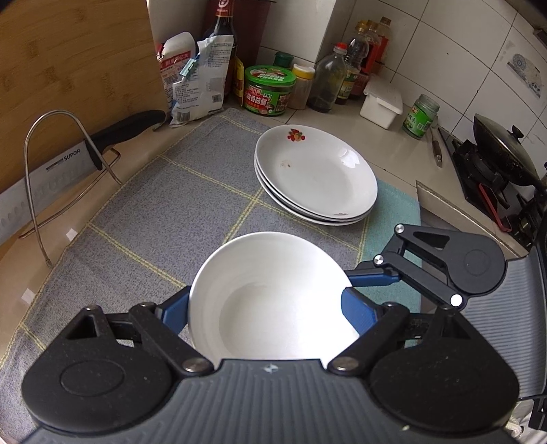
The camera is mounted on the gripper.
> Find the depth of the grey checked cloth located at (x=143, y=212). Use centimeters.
~28.6 cm
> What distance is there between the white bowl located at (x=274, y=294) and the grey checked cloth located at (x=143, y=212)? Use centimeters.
~20.9 cm
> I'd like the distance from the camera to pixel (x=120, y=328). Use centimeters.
~8.3 cm
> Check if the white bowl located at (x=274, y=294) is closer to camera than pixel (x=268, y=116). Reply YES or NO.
YES
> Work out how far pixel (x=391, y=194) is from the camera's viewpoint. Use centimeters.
~41.4 cm
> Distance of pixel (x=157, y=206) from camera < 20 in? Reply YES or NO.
YES
